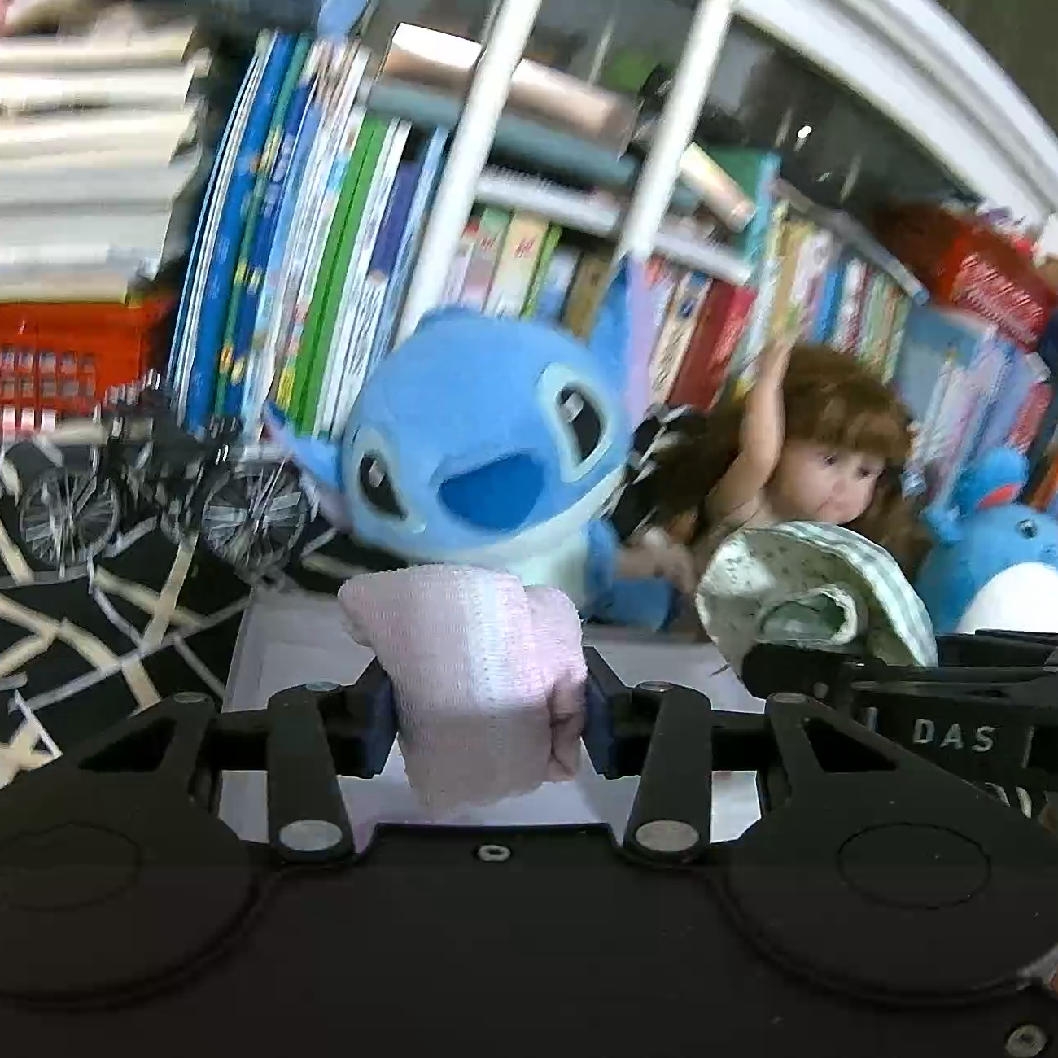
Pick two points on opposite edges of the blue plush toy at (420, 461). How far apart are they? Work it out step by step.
True span: about 17.4 cm
Opposite edges: (307, 470), (629, 446)
Apparent span = sqrt((629 - 307)^2 + (470 - 446)^2) = 323 px
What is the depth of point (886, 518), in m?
0.353
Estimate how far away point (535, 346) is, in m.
0.276
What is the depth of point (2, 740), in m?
0.184
